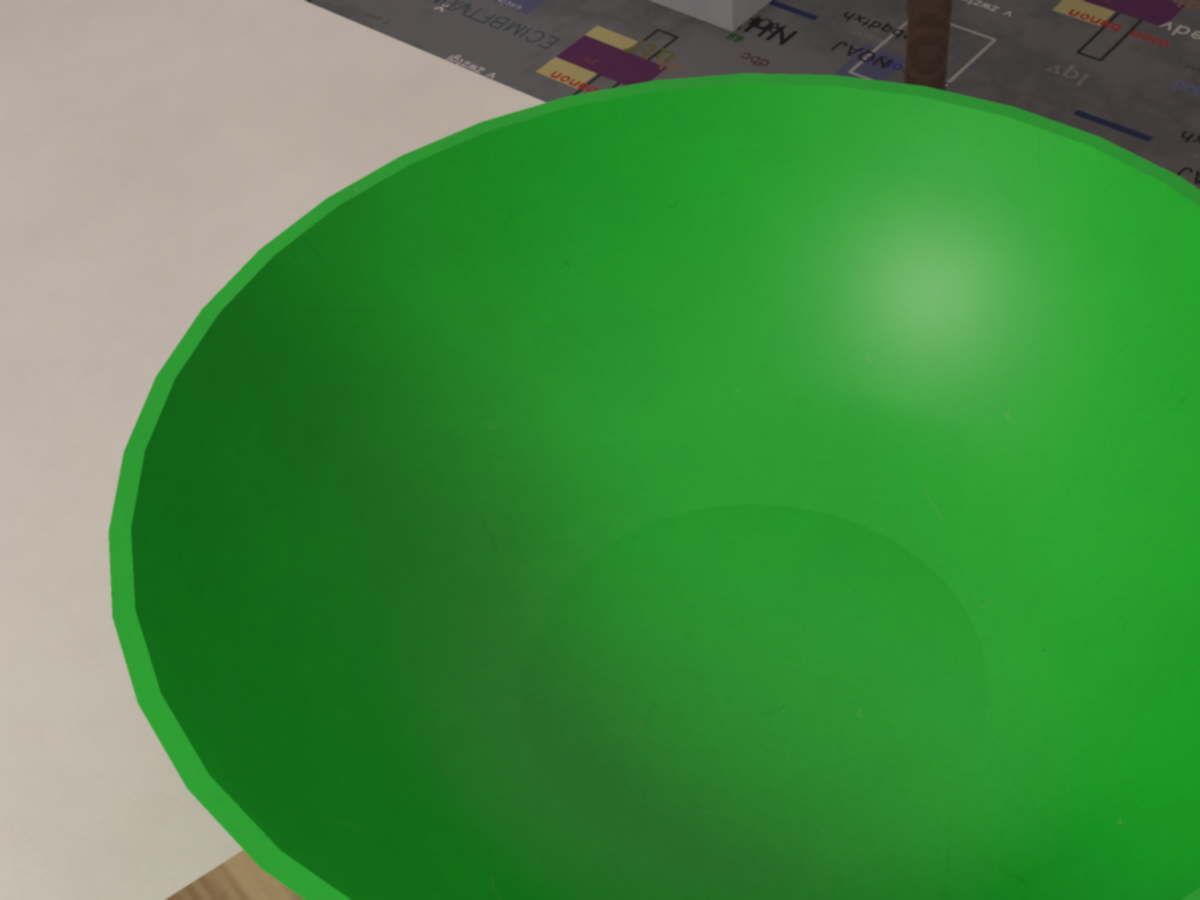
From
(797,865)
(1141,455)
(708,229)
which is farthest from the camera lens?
(708,229)

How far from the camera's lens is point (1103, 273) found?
0.297m

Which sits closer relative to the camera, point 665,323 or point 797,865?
point 797,865

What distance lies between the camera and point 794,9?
167.1cm

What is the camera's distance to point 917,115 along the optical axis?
308 mm

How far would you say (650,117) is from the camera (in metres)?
0.314

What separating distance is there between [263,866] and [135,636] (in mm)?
40

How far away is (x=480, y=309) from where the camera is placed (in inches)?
12.38

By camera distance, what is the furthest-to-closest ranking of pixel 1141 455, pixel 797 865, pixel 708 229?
pixel 708 229 > pixel 1141 455 > pixel 797 865

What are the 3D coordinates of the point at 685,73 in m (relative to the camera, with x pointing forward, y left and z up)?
(1.613, -0.074, 0.324)

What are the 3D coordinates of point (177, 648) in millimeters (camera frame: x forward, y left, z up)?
(247, 56, -26)

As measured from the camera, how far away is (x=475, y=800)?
27.5 cm

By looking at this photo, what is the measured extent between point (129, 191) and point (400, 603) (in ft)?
0.480

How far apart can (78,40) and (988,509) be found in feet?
0.827

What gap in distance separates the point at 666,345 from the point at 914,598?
0.062m

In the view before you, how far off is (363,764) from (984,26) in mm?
1474

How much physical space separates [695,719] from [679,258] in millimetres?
83

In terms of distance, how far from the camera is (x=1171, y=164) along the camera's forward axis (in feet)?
4.861

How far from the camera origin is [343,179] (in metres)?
0.395

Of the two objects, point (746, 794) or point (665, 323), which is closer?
point (746, 794)

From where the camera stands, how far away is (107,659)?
0.308 m

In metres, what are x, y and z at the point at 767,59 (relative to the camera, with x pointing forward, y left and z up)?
(1.620, -0.145, 0.338)
